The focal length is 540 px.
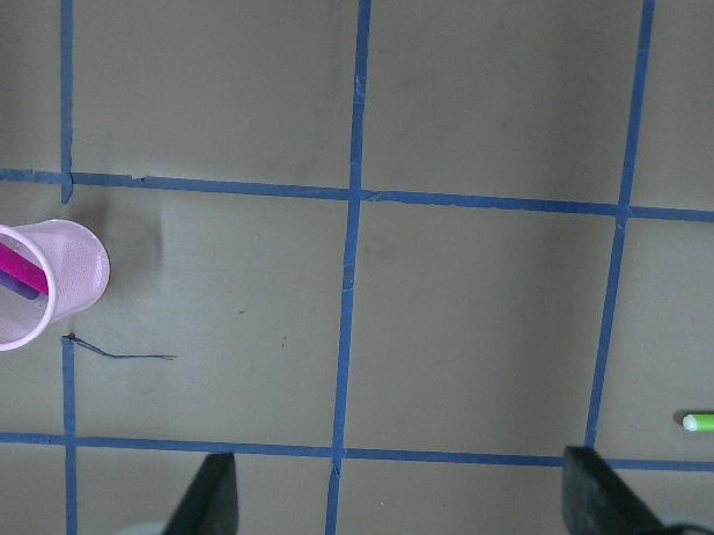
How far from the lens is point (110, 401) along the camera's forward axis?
19.19 inches

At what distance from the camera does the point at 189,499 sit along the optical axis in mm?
120

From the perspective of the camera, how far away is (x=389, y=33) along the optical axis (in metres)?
0.45

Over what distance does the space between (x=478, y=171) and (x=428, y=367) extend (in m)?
0.18

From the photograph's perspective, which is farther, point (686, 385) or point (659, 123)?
point (686, 385)

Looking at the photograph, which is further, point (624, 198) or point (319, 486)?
point (319, 486)

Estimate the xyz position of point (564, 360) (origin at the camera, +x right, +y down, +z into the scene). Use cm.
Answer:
(18.9, 8.5, 49.3)

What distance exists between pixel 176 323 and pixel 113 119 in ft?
0.59

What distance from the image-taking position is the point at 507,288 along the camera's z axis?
0.48 m

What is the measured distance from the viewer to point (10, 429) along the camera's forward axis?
0.49 meters

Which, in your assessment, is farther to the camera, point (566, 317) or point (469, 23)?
point (566, 317)

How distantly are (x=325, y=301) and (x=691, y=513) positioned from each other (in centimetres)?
41.3

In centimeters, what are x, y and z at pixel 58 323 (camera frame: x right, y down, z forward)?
(-26.4, 5.0, 47.6)

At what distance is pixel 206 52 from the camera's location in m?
0.45

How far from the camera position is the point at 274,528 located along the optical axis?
1.675 feet

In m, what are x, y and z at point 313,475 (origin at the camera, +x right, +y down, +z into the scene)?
(-0.041, 0.194, 0.503)

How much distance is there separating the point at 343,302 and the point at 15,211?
0.29m

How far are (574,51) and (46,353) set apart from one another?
0.53 metres

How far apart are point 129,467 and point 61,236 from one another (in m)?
0.23

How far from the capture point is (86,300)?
437mm

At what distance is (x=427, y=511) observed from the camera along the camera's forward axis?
512 mm
